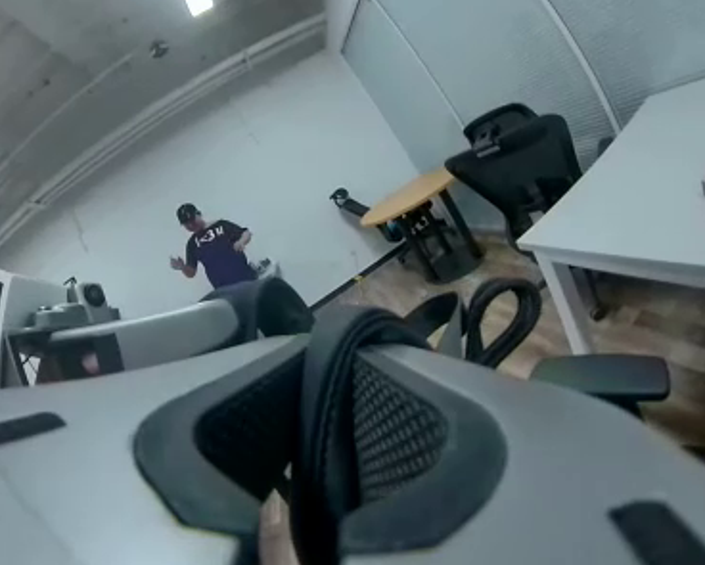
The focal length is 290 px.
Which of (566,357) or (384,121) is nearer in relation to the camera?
(566,357)

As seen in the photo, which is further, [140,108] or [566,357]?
[140,108]

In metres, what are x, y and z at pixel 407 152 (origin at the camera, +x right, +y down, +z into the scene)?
(0.632, -1.417, 2.960)

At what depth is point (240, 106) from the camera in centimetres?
264.1

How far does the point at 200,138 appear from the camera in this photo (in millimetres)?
2654

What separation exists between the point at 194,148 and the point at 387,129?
2229 mm

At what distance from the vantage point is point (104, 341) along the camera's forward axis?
0.357ft

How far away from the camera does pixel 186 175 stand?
2.73 m

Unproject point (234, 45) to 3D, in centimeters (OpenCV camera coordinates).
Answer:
(-131.2, -255.4, 230.7)

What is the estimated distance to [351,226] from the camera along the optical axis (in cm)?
317.9

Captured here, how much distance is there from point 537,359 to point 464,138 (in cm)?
164.1

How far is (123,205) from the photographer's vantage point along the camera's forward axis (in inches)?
105.01

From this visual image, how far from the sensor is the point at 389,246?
10.868ft

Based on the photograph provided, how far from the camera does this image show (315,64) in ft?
8.66

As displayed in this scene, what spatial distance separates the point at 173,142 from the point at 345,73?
216.6cm

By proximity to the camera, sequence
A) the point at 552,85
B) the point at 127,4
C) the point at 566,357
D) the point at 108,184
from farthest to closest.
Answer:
1. the point at 108,184
2. the point at 127,4
3. the point at 552,85
4. the point at 566,357

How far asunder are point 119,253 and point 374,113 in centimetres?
340.4

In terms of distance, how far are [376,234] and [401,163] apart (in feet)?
2.83

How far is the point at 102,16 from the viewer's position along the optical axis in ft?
4.37

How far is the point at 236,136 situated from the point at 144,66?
4.528ft

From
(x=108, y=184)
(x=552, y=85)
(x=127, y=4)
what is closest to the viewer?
(x=552, y=85)

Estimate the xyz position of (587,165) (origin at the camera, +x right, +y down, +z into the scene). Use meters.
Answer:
(1.302, -0.547, 1.263)
